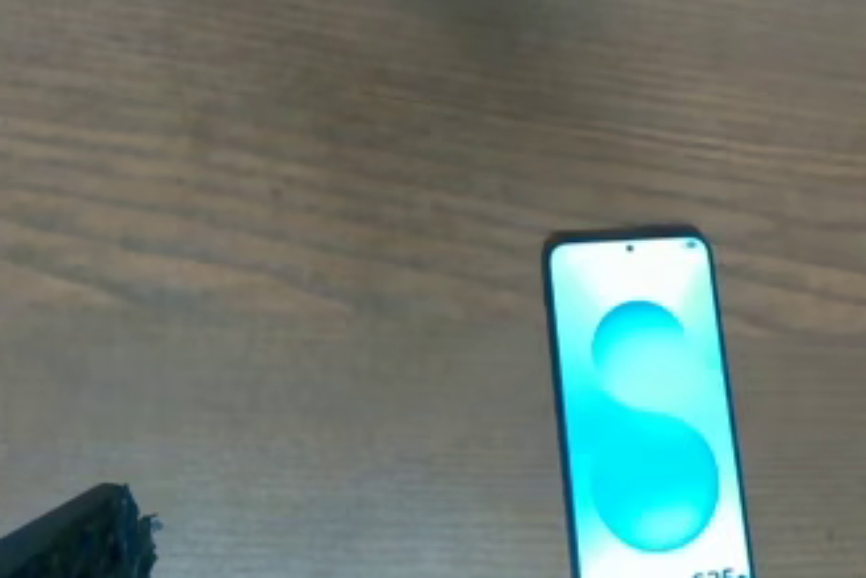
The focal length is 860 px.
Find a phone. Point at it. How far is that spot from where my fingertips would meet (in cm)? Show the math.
Where the fingertips would meet: pixel (513, 537), depth ≈ 9.5 cm
Phone: pixel (653, 479), depth ≈ 34.9 cm
Forward = object depth - fingertip depth = 34.9 - 9.5 = 25.4 cm
Right of the fingertips ≈ 5.4 cm
Down from the fingertips ≈ 6.6 cm
Total distance = √(forward² + right² + down²) = √(25.4² + 5.4² + 6.6²) = 26.8 cm
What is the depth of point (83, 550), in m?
0.082
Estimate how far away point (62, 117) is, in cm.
33.6
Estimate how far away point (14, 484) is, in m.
0.304
